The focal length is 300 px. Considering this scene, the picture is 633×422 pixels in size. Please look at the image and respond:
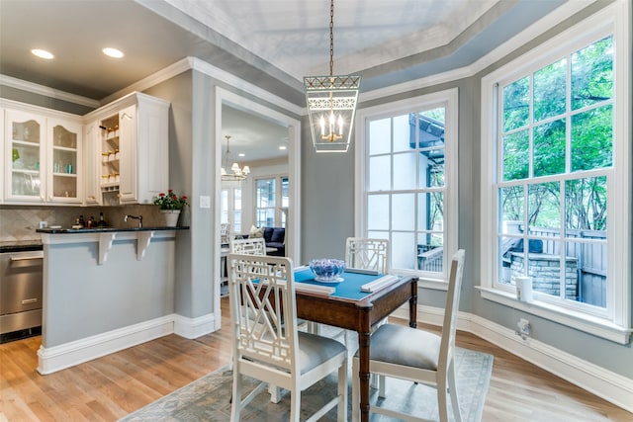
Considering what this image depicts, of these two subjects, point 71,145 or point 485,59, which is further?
point 71,145

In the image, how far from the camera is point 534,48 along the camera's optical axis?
2.44m

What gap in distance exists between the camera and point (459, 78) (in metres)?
3.14

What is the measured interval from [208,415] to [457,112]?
3.37 m

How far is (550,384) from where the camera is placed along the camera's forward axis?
2104mm

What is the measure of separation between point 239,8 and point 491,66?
2365mm

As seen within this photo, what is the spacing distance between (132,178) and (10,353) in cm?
178

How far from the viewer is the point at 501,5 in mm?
2275

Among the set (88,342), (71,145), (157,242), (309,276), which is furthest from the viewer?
(71,145)

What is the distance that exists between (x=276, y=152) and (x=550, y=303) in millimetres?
6398

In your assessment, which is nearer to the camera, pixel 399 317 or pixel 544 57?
pixel 544 57

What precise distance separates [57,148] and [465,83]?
15.1 ft

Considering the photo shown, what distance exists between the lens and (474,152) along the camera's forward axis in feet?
10.0

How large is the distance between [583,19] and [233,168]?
5.62m

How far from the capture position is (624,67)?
6.18 ft

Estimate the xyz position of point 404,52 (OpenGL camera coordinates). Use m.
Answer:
(0.92, 1.67, -3.17)

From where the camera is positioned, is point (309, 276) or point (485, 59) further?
point (485, 59)

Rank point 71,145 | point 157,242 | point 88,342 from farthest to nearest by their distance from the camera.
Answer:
point 71,145
point 157,242
point 88,342

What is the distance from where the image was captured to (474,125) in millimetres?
3049

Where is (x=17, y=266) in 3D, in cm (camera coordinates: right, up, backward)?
(-288, -53, -289)

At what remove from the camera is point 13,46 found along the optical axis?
8.87 ft

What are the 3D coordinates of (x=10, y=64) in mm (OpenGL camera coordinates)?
(-3076, 1471, -3020)

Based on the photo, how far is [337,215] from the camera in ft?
13.1
